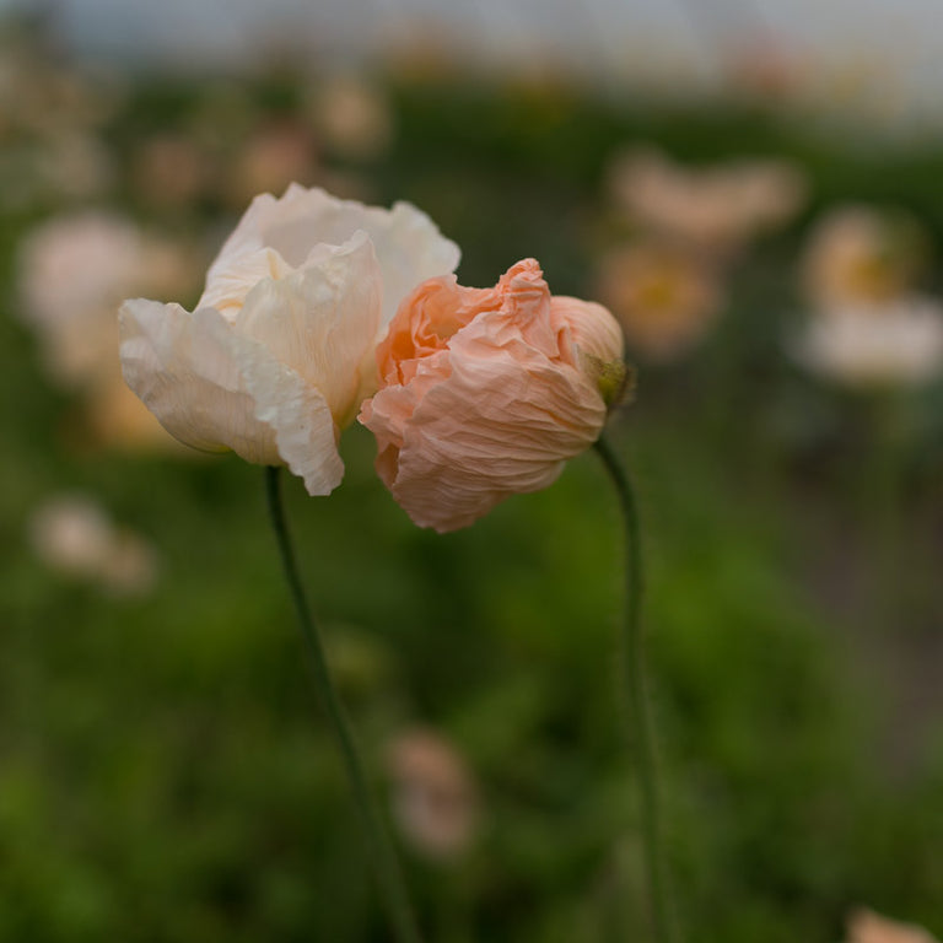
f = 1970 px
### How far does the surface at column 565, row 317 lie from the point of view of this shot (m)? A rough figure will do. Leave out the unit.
0.49

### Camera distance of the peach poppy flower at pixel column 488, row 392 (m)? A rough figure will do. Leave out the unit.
0.47

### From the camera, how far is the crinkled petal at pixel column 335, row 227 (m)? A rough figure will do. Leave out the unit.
0.52

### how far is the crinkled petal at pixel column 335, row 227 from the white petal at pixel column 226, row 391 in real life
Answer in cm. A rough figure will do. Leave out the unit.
7

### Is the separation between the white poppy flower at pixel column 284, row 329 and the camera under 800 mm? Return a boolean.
True

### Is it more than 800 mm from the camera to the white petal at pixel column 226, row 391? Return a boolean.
False

